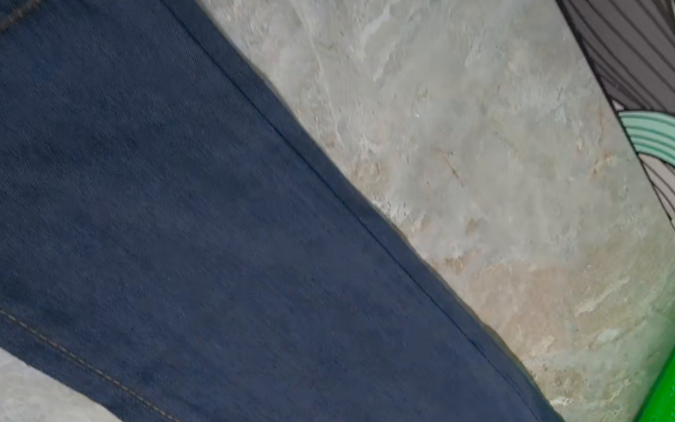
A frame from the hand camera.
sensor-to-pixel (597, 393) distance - 37 centimeters
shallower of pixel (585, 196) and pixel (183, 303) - pixel (183, 303)
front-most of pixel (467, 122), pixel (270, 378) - pixel (270, 378)
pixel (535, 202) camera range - 32 centimeters
